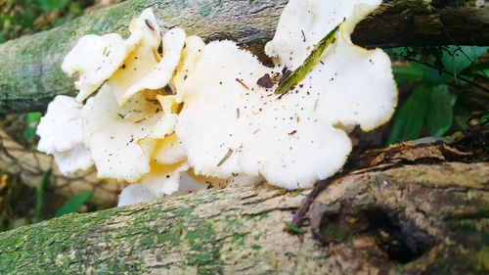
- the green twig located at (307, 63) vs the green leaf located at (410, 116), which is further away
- the green leaf
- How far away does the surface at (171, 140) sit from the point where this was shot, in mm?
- 428mm
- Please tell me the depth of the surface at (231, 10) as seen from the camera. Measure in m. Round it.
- 0.49m
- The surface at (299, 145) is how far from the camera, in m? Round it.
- 0.38m
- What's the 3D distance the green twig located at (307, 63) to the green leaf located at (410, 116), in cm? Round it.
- 20cm
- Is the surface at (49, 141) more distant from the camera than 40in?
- no
